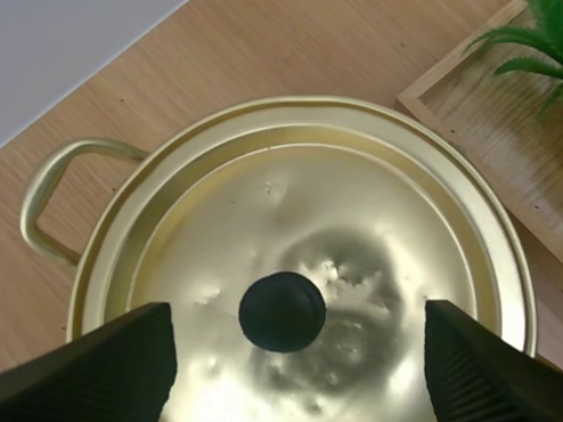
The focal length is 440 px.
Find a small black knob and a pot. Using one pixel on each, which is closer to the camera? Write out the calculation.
Small black knob: pixel (282, 307), depth ≈ 13.5 cm
Pot: pixel (332, 191), depth ≈ 17.3 cm
Comparison: 13.5 < 17.3
Closer: small black knob
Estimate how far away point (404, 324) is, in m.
0.16
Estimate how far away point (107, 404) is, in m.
0.09
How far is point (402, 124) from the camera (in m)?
0.17
